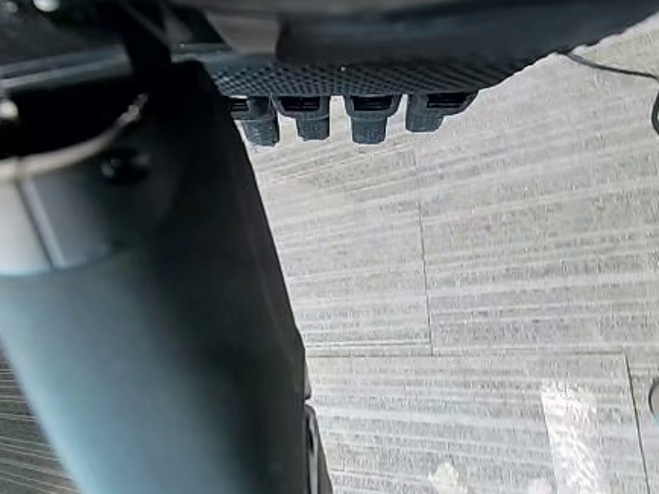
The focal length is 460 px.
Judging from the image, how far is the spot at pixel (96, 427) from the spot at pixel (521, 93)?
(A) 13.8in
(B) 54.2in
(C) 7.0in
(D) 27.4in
(D)
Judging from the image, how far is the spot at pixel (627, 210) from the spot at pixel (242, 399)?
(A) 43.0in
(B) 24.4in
(B)
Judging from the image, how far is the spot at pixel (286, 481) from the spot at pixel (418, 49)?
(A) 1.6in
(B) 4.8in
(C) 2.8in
(C)
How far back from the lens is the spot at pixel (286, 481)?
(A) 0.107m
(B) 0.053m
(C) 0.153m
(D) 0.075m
(D)
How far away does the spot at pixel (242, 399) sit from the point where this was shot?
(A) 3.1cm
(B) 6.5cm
(B)
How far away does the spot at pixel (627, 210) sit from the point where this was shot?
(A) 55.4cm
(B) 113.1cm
(A)
